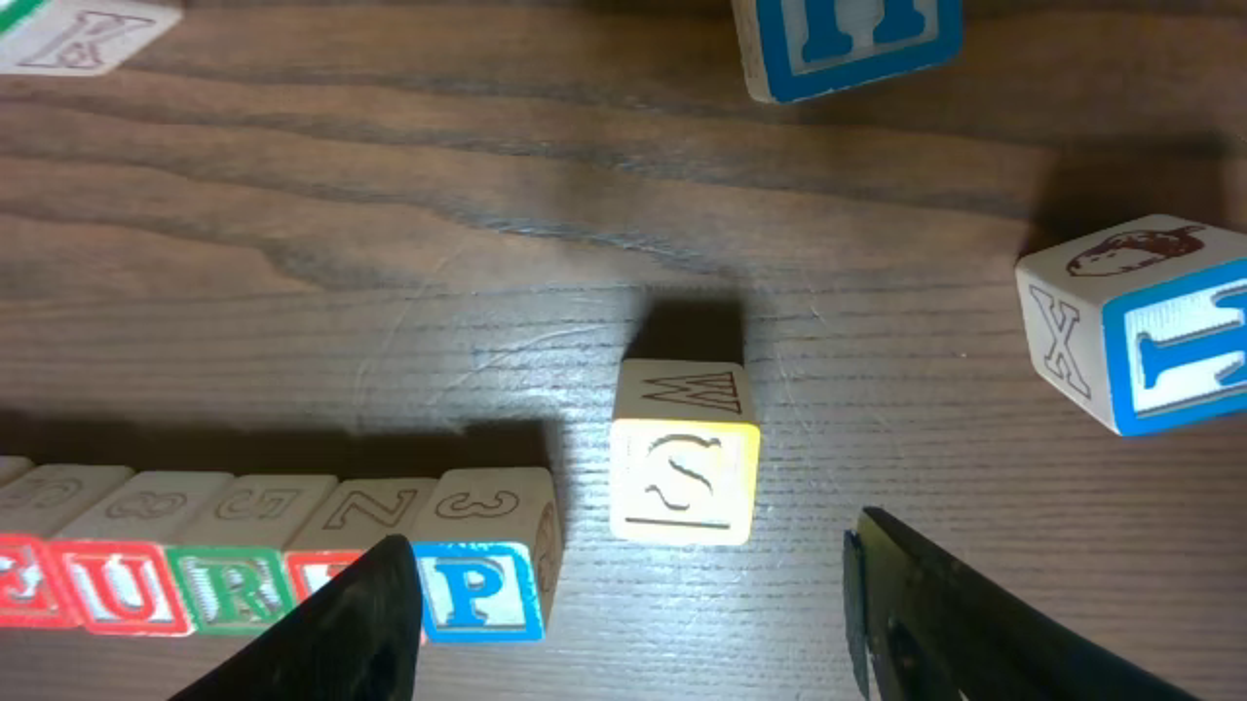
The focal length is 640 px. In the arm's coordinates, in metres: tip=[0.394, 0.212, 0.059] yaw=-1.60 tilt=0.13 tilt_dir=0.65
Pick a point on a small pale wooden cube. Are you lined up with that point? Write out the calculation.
Small pale wooden cube: pixel (686, 437)
Spot straight below the gripper: (633, 458)
Gap right in the picture ≈ 0.011 m
Gap up in the picture ≈ 0.005 m
Picture right, in the arm's axes = (cos(yaw), sin(yaw)) = (cos(-1.60), sin(-1.60)) = (-0.029, -1.000)
Picture up, in the arm's axes = (-sin(yaw), cos(yaw)) = (1.000, -0.029)
Move = gap right × picture right + gap up × picture up = 0.011 × (-0.029, -1.000) + 0.005 × (1.000, -0.029) = (0.005, -0.011) m
New position = tip + move = (0.394, 0.212) + (0.005, -0.011) = (0.399, 0.201) m
Length of the move = √(0.005² + (-0.011)²) = 0.012 m
Lined up (within 0.02 m)? 0.012 < 0.02, so yes
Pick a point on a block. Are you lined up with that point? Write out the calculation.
Block: pixel (488, 544)
Spot straight below the gripper: (633, 458)
Gap right in the picture ≈ -0.032 m
Gap up in the picture ≈ -0.024 m
Picture right, in the arm's axes = (cos(yaw), sin(yaw)) = (cos(-1.60), sin(-1.60)) = (-0.029, -1.000)
Picture up, in the arm's axes = (-sin(yaw), cos(yaw)) = (1.000, -0.029)
Move = gap right × picture right + gap up × picture up = -0.032 × (-0.029, -1.000) + (-0.024) × (1.000, -0.029) = (-0.023, 0.033) m
New position = tip + move = (0.394, 0.212) + (-0.023, 0.033) = (0.371, 0.245) m
Length of the move = √((-0.023)² + 0.033²) = 0.040 m
Lined up (within 0.02 m)? 0.040 ≥ 0.02, so no
